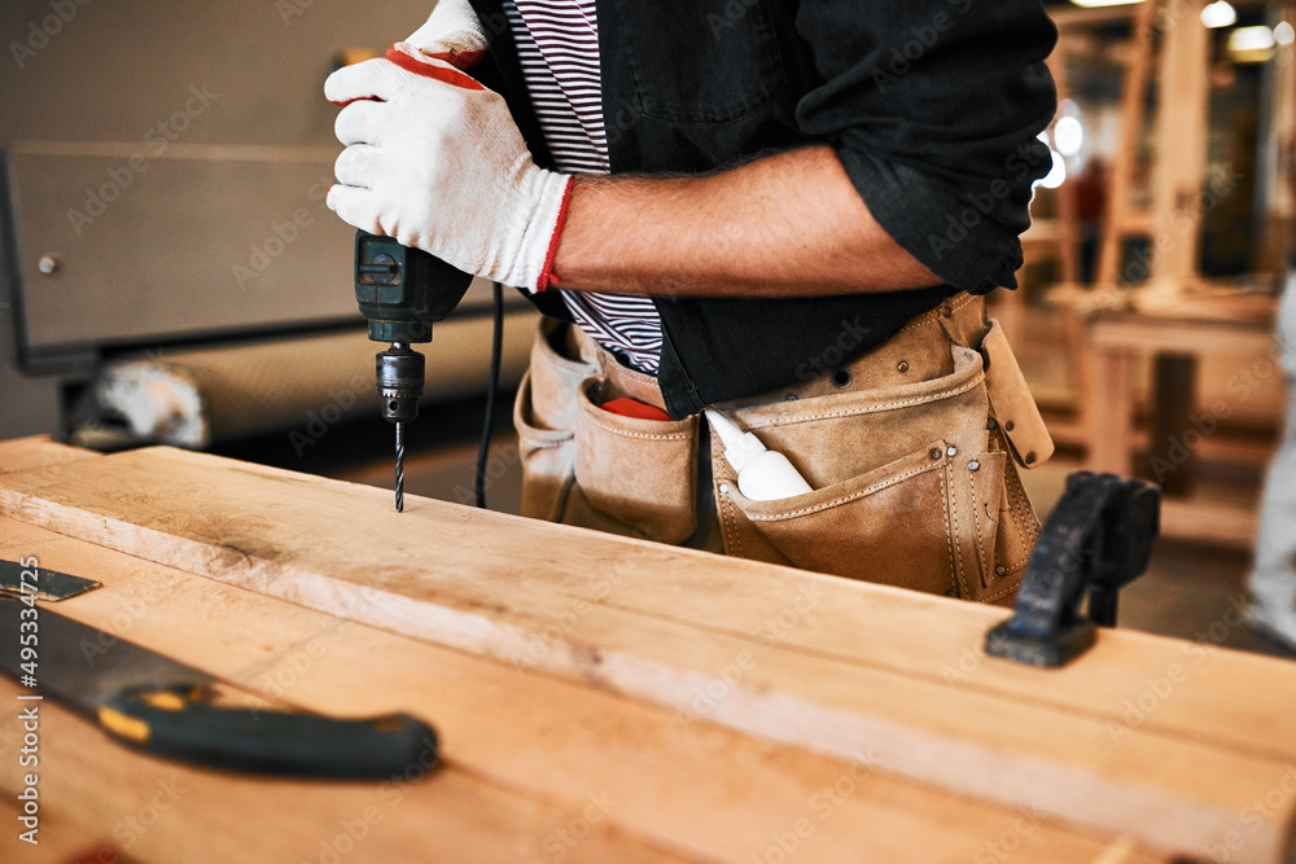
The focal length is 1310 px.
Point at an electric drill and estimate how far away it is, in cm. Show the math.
Position in the image: (402, 321)
Endpoints: (399, 244), (402, 508)
Apparent size = √((402 − 399)² + (508 − 244)²) = 264 px
True size ≈ 18.8 cm
Depth = focal length × true size / apparent size = 1310 × 18.8 / 264 = 93.3 cm
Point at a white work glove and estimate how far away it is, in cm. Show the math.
Position in the image: (443, 169)
Endpoints: (337, 70), (552, 277)
Apparent size = √((552 − 337)² + (277 − 70)²) = 298 px
True size ≈ 20.4 cm
Depth = focal length × true size / apparent size = 1310 × 20.4 / 298 = 89.7 cm
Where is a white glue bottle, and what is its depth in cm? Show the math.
Position in the image: (757, 464)
Endpoints: (706, 416), (791, 496)
Apparent size = √((791 − 706)² + (496 − 416)²) = 117 px
True size ≈ 8.6 cm
Depth = focal length × true size / apparent size = 1310 × 8.6 / 117 = 96.3 cm
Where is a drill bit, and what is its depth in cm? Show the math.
Position in the image: (399, 466)
Endpoints: (399, 422), (399, 512)
Apparent size = 512 − 422 = 90 px
True size ≈ 6.5 cm
Depth = focal length × true size / apparent size = 1310 × 6.5 / 90 = 94.6 cm
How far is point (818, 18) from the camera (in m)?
0.808
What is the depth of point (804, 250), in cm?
84.9
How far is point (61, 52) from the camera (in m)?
1.381
